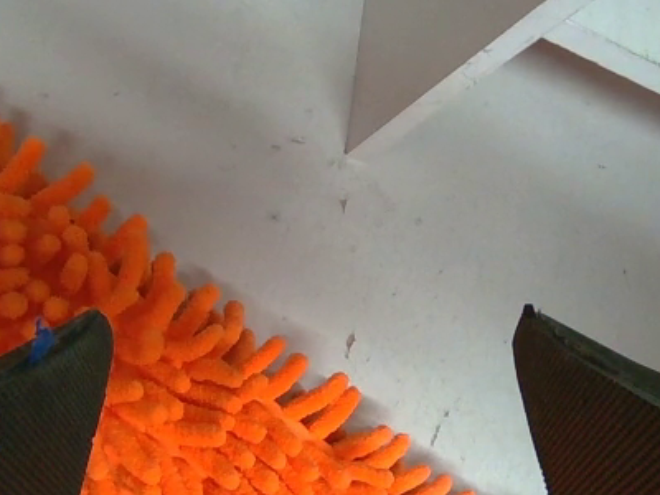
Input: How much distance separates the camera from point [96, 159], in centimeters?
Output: 25.0
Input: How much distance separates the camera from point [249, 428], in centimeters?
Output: 21.0
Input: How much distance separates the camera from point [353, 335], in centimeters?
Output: 28.0
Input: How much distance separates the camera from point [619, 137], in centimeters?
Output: 38.7
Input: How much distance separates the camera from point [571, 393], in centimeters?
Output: 11.5
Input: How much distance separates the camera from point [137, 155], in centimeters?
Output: 25.7
